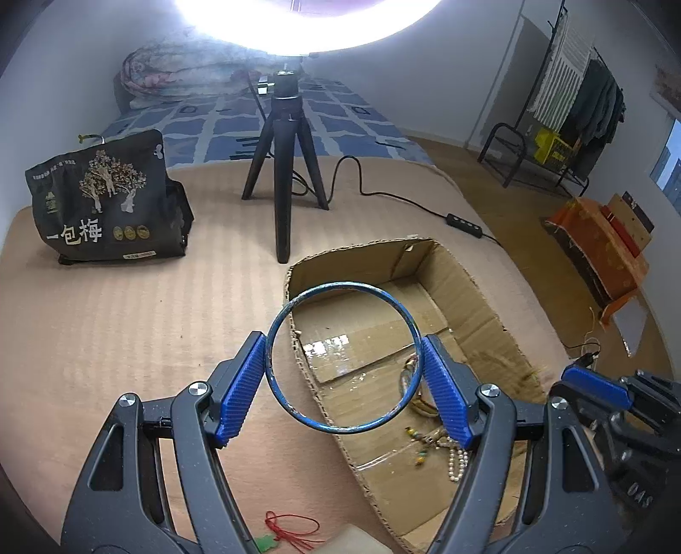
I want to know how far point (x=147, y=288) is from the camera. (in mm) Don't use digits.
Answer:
two hundred twenty-nine millimetres
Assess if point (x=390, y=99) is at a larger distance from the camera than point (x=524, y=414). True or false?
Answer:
true
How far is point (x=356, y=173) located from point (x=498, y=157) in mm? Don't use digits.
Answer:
two thousand one hundred fifty-nine millimetres
